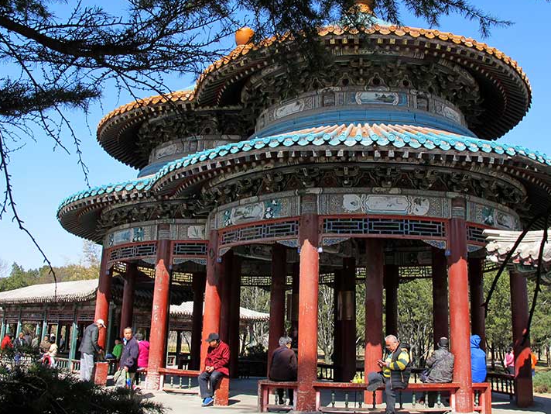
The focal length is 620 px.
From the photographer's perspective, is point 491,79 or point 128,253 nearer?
point 491,79

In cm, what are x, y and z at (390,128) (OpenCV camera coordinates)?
(197, -134, 1045)

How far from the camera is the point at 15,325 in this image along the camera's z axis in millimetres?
32976

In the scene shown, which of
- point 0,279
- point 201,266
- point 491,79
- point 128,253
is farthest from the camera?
point 0,279

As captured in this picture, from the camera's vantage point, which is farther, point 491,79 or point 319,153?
point 491,79

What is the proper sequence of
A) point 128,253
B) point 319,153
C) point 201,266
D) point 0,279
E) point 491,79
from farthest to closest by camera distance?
1. point 0,279
2. point 201,266
3. point 128,253
4. point 491,79
5. point 319,153

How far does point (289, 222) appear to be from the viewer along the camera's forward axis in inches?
398

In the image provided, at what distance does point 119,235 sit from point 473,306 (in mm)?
8438

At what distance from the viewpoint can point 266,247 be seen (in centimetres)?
1585

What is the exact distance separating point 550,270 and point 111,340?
18.3m

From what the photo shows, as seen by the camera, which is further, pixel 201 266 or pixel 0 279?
pixel 0 279

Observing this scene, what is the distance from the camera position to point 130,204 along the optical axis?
1363cm

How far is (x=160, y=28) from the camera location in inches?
167

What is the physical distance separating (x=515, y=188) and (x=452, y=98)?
219 cm

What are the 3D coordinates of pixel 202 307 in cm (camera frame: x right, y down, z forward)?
(-218, 299, 1853)

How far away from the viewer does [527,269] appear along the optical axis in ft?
28.7

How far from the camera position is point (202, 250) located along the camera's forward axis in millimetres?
13202

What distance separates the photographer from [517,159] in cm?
910

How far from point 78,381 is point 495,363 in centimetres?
3445

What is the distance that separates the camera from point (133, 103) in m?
14.2

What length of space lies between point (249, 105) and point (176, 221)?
9.59 ft

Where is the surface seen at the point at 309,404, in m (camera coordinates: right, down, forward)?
(0.52, 2.94, 9.24)

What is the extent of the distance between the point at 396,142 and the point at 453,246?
224 centimetres
